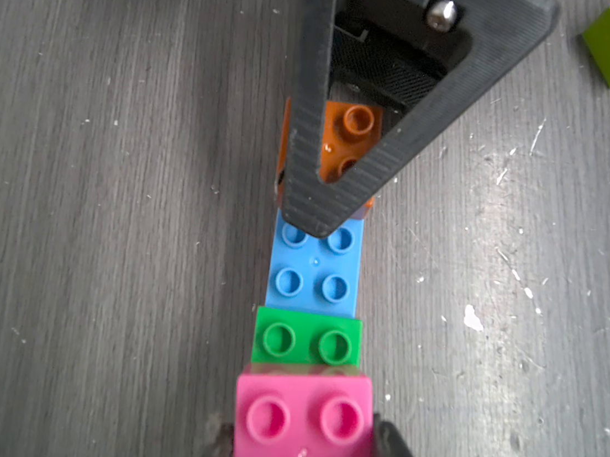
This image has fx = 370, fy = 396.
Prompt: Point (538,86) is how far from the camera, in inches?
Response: 7in.

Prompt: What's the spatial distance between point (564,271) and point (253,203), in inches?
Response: The distance is about 6in.

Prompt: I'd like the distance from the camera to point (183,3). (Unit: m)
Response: 0.19m.

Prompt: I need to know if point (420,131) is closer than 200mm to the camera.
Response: Yep.

